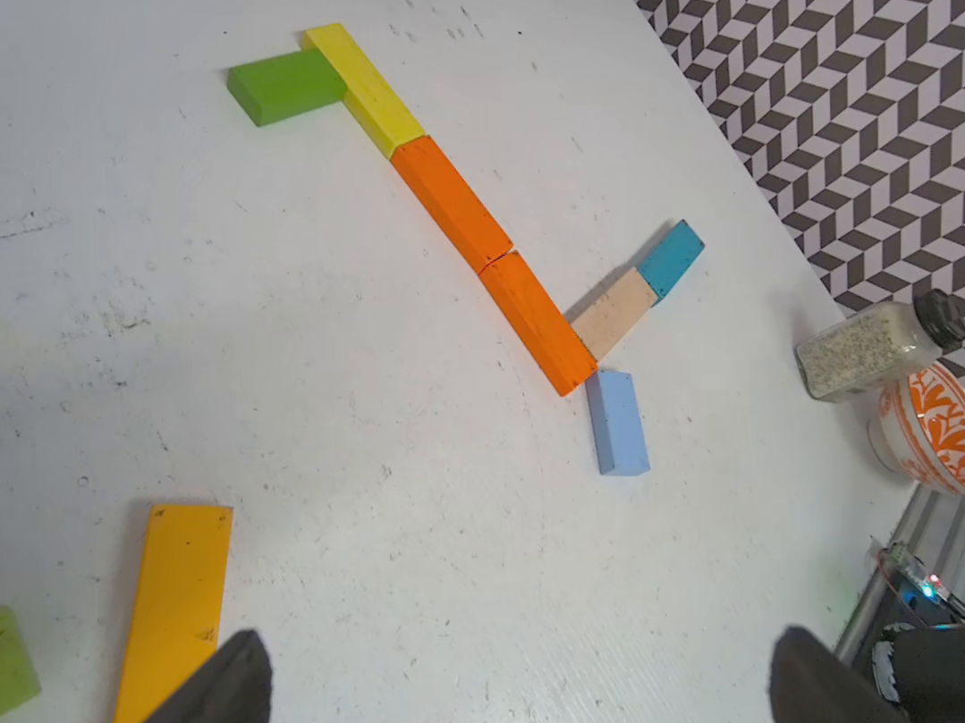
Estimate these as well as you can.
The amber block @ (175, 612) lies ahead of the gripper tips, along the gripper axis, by 8.6 centimeters.
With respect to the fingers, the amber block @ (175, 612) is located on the left.
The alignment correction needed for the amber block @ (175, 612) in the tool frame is 11.6 centimeters left and 10.9 centimeters down.
